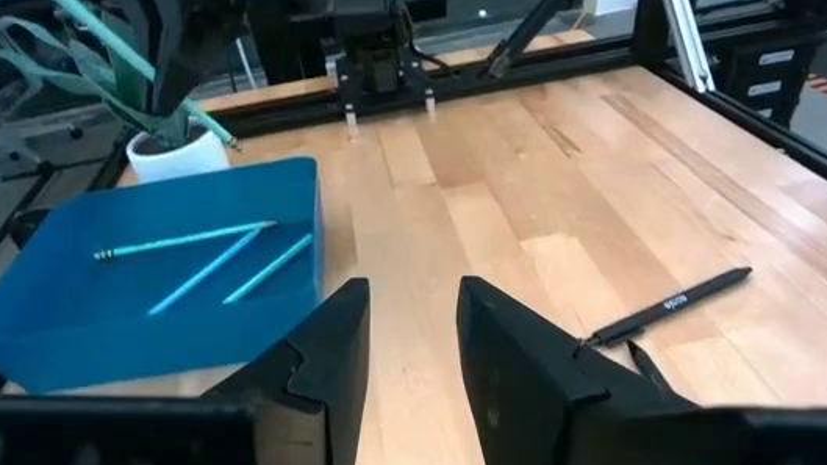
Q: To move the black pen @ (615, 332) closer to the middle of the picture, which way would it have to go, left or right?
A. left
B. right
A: A
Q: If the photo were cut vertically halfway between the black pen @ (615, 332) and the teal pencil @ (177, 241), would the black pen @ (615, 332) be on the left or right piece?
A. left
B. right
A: B
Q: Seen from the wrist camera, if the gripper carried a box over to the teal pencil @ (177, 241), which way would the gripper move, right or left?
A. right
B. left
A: B
